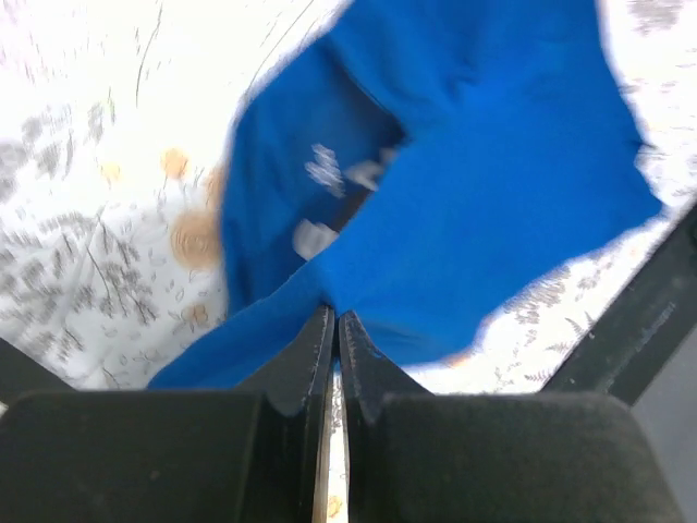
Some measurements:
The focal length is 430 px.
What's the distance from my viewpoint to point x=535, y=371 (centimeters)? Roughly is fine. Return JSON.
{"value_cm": 42}

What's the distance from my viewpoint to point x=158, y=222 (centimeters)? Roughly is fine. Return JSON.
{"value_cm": 28}

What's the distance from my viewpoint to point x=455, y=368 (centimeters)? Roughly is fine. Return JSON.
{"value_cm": 39}

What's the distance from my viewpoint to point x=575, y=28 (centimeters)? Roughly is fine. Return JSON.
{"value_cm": 38}

